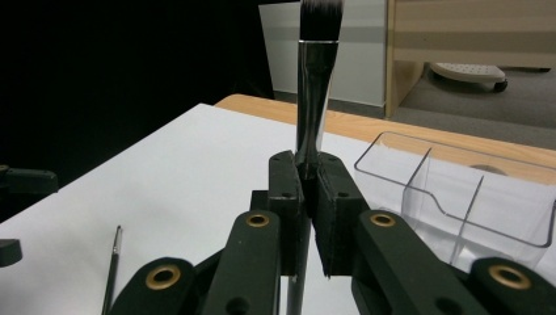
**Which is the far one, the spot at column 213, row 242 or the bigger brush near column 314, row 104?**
the spot at column 213, row 242

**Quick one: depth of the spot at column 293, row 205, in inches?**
about 3.1 inches

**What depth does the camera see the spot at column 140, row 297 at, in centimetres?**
about 5.0 centimetres

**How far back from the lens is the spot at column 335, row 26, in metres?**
about 0.072 metres

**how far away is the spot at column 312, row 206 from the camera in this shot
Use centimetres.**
about 9.8 centimetres

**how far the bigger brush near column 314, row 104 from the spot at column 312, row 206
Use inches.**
about 1.4 inches

